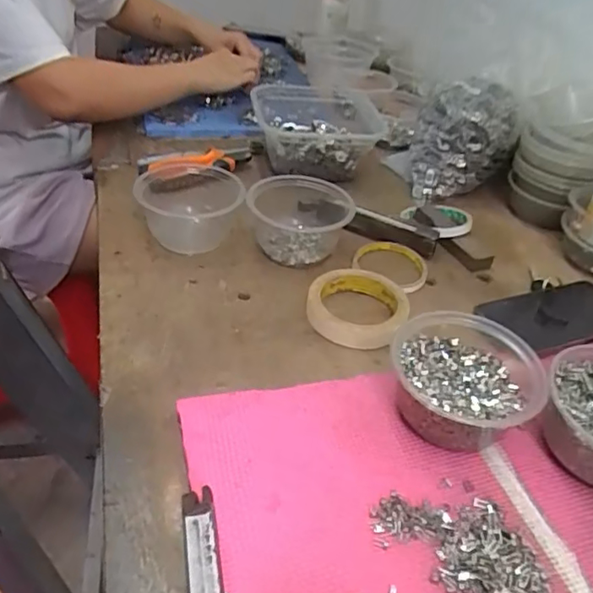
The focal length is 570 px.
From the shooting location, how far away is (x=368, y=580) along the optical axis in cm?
35.4

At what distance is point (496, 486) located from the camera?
41.6cm

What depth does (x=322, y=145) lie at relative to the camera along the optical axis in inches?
28.81

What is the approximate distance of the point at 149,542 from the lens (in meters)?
0.37

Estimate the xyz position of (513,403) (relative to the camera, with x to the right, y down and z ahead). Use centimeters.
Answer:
(16.7, 8.2, 43.7)

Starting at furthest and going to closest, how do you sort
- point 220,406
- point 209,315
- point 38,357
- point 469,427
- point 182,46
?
point 182,46
point 38,357
point 209,315
point 220,406
point 469,427

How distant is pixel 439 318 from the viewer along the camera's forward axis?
474 mm

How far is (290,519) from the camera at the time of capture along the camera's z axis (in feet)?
1.25

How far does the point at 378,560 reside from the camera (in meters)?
0.37

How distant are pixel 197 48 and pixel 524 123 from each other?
0.64m

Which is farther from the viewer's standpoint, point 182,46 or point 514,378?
point 182,46

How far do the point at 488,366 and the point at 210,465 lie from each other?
23.5 centimetres

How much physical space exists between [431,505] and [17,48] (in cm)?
72.6

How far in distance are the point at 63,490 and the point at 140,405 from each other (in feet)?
2.73

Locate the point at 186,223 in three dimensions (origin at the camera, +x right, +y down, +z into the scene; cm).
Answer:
(-13.1, -8.7, 67.4)

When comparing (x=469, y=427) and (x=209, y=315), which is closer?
(x=469, y=427)

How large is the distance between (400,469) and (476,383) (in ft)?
0.32

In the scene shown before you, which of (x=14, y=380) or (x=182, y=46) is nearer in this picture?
(x=14, y=380)

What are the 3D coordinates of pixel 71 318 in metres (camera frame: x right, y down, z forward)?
(-0.430, 0.041, 1.085)

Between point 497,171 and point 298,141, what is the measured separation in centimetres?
26.9

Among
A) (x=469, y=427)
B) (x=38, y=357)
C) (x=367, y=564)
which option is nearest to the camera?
(x=367, y=564)

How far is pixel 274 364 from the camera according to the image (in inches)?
20.05

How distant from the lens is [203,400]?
0.45 m
